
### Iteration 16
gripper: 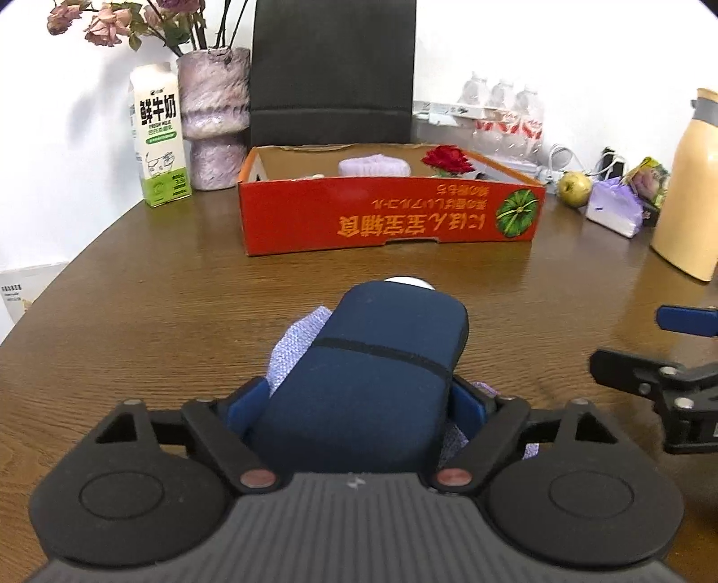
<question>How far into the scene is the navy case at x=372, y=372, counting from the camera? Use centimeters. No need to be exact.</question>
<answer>Its depth is about 13 centimetres.</answer>
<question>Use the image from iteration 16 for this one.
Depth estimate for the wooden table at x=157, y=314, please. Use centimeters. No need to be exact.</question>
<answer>The wooden table at x=157, y=314 sits about 22 centimetres away.</answer>

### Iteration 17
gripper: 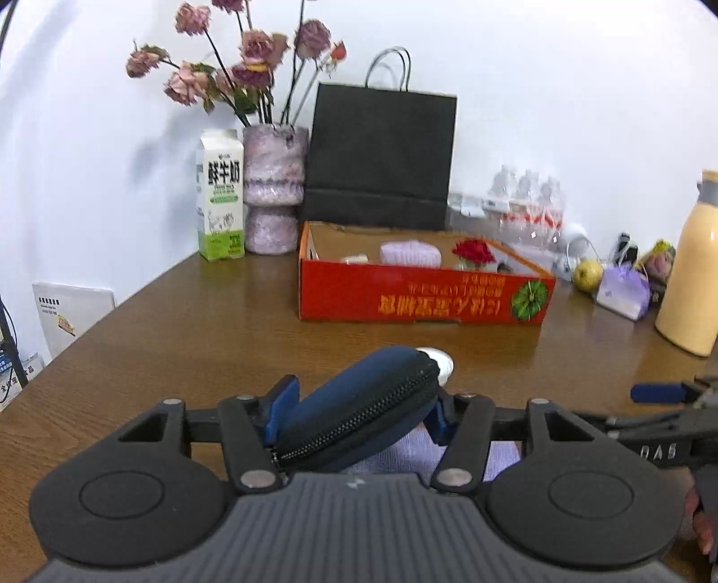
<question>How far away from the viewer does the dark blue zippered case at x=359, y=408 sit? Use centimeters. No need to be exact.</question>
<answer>11 centimetres, roughly.</answer>
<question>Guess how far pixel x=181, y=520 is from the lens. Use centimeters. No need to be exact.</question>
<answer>It's about 4 centimetres away.</answer>
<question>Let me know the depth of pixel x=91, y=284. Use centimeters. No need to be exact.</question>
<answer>73 centimetres, roughly.</answer>

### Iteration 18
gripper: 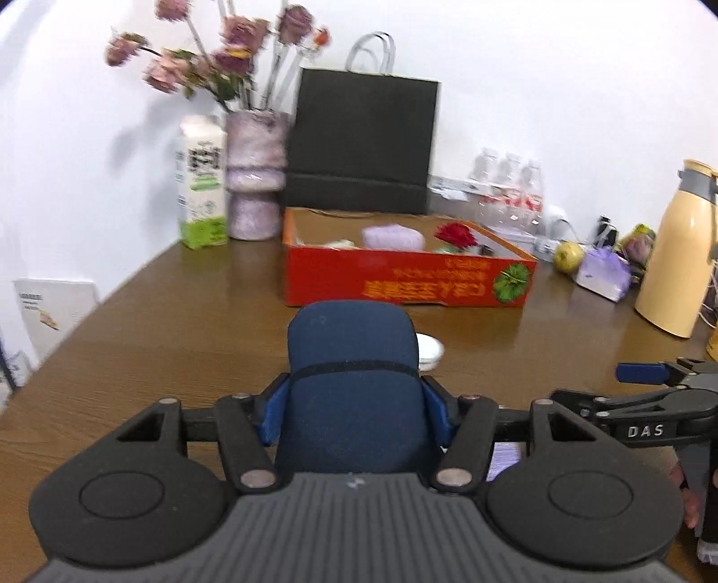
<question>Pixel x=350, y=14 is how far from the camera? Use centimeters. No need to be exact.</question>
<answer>The depth is 50 centimetres.</answer>
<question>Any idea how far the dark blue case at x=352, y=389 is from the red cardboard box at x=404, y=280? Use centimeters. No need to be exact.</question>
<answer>That's roughly 26 centimetres.</answer>

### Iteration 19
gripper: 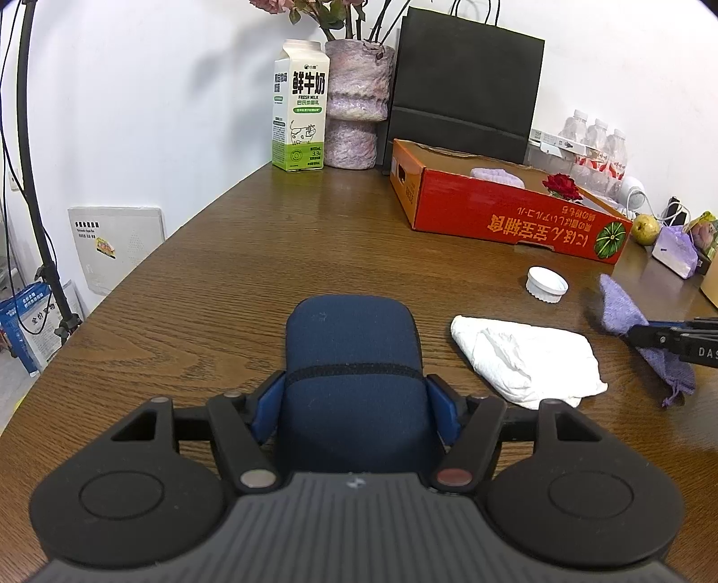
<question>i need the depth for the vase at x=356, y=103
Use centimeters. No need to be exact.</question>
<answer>Around 49 centimetres.</answer>
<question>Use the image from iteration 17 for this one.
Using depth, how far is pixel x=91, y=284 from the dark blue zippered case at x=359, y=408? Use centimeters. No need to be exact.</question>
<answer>About 98 centimetres apart.</answer>
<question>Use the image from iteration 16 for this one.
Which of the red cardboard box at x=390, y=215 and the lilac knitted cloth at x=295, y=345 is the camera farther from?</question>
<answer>The red cardboard box is farther.</answer>
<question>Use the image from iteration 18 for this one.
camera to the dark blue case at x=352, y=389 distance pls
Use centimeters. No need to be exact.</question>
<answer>Its depth is about 12 centimetres.</answer>
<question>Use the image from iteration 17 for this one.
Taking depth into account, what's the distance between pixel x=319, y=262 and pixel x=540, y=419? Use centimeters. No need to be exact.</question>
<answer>roughly 28 centimetres</answer>
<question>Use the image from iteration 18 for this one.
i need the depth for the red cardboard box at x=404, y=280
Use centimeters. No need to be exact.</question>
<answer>Somewhere near 37 centimetres.</answer>
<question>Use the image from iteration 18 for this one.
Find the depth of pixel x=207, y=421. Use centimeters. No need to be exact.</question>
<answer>Depth: 9 centimetres.</answer>
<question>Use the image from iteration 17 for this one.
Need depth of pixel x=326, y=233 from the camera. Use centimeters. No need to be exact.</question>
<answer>Somewhere near 55 centimetres.</answer>
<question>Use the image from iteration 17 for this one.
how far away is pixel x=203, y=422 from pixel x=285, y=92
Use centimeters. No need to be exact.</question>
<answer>I get 68 centimetres.</answer>
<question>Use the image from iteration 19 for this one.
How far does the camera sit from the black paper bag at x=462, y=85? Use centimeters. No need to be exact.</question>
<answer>47 centimetres or so.</answer>
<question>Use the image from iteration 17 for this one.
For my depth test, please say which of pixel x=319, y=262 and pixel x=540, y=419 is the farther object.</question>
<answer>Farther: pixel x=319, y=262</answer>
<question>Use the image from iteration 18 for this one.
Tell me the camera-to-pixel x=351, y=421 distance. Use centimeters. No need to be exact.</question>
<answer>Roughly 11 centimetres from the viewpoint.</answer>
